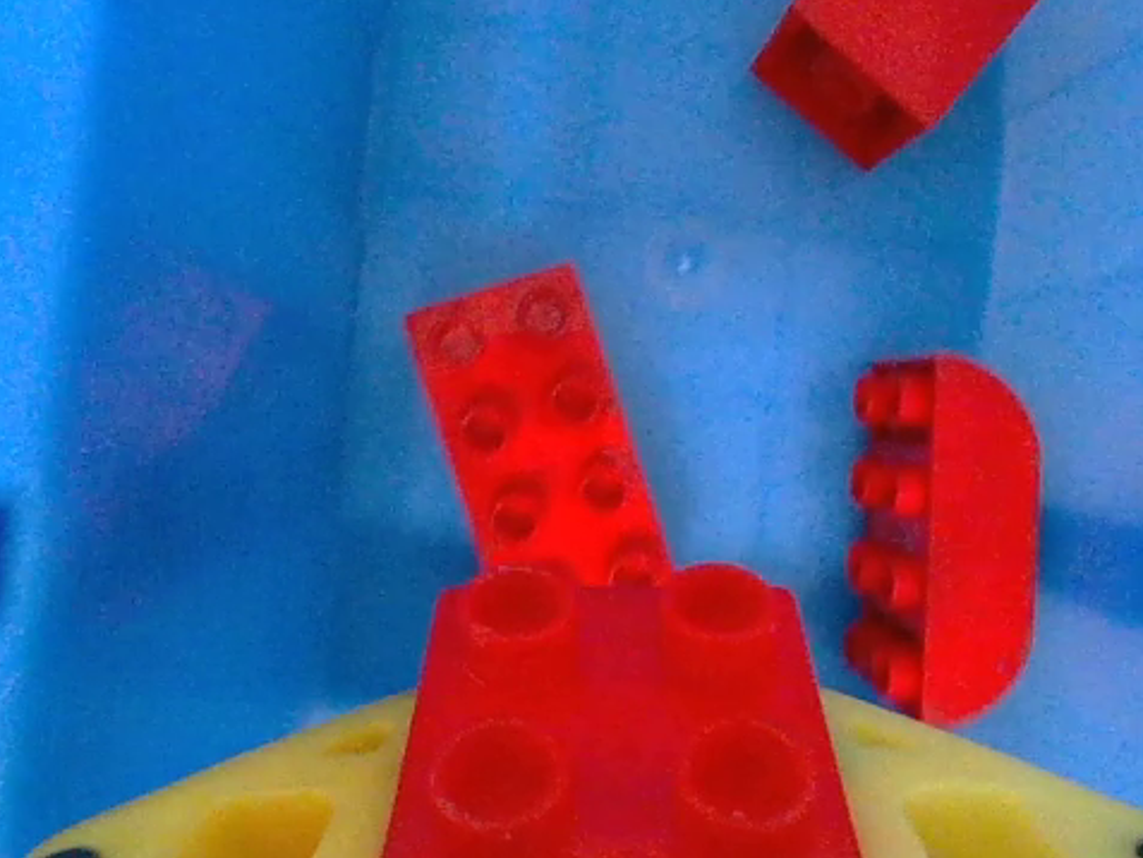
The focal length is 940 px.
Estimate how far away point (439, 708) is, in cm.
7.2
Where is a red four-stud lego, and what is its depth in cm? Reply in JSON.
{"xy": [621, 775], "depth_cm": 6.7}
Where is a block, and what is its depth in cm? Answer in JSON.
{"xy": [902, 5], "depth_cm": 15.9}
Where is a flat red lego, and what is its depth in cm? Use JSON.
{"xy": [549, 425], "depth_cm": 16.5}
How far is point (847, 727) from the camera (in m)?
0.08
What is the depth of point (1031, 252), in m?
0.17
